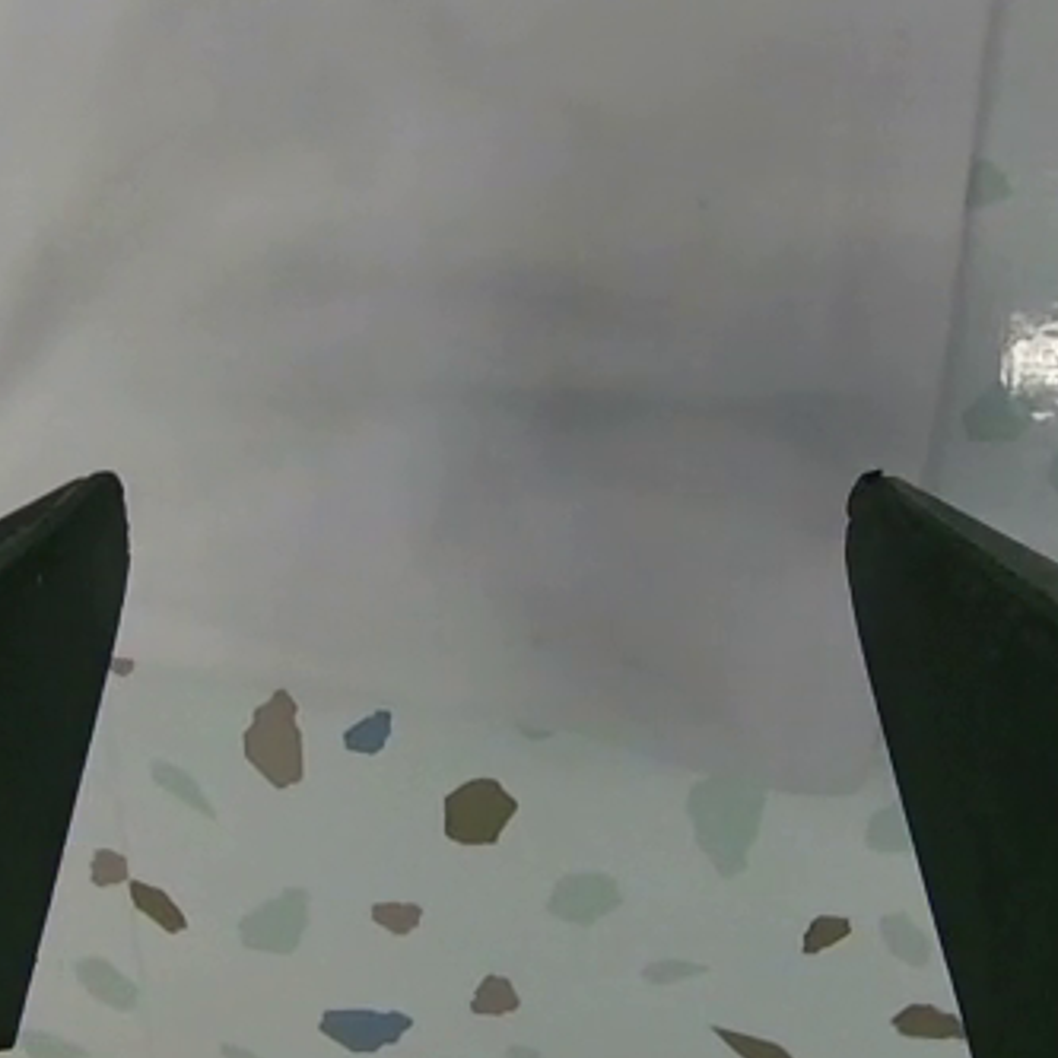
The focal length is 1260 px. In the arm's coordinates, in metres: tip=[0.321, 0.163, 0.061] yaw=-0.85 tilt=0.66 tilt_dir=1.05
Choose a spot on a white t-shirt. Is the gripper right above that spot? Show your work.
White t-shirt: at (249, 55)
Where the gripper would land: (565, 395)
Gap right in the picture ≈ -0.049 m
Gap up in the picture ≈ 0.051 m
Picture right, in the arm's axes = (cos(yaw), sin(yaw)) = (cos(-0.85), sin(-0.85)) = (0.660, -0.751)
Picture up, in the arm's axes = (-sin(yaw), cos(yaw)) = (0.751, 0.660)
Move = gap right * picture right + gap up * picture up = -0.049 * (0.660, -0.751) + 0.051 * (0.751, 0.660) = (0.006, 0.070) m
Goal = tip + move = (0.321, 0.163) + (0.006, 0.070) = (0.327, 0.233) m
Length of the move = sqrt(0.006^2 + 0.070^2) = 0.070 m
Lined up (within 0.02 m)? 0.070 >= 0.02, so no
